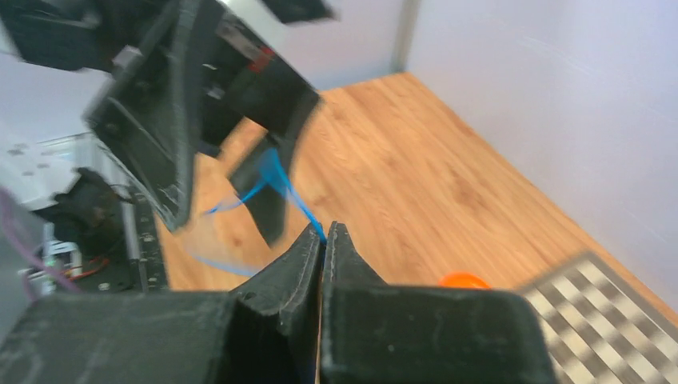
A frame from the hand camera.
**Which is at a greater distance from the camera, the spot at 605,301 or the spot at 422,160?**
The spot at 422,160, it's more distant.

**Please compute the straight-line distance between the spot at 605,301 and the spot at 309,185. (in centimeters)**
Looks like 52.1 centimeters.

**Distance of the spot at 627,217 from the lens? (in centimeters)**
Approximately 56.2 centimeters.

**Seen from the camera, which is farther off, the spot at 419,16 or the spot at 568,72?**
the spot at 419,16

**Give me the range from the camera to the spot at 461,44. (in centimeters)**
The depth is 76.6 centimeters.

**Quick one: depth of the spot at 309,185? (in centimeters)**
67.3 centimeters, roughly.

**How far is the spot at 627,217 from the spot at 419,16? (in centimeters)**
About 62.6 centimeters, straight-line.

